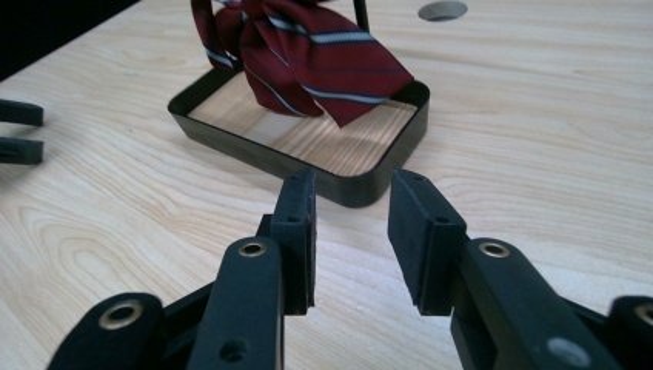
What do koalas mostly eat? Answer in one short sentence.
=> Koalas mostly eat eucalyptus leaves.
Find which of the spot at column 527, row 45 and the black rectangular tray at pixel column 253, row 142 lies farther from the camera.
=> The spot at column 527, row 45.
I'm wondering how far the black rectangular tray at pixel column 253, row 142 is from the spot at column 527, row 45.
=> ~9.6 inches.
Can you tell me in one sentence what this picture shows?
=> A dark red striped tie hangs over a dark-rimmed tray on a pale wooden table, with black gripper jaws in the foreground.
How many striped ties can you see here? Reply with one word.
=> One
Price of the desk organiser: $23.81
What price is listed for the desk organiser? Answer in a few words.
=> It's $23.81.
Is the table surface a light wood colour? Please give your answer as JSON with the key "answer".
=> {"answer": "yes"}
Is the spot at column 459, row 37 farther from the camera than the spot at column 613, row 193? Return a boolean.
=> True
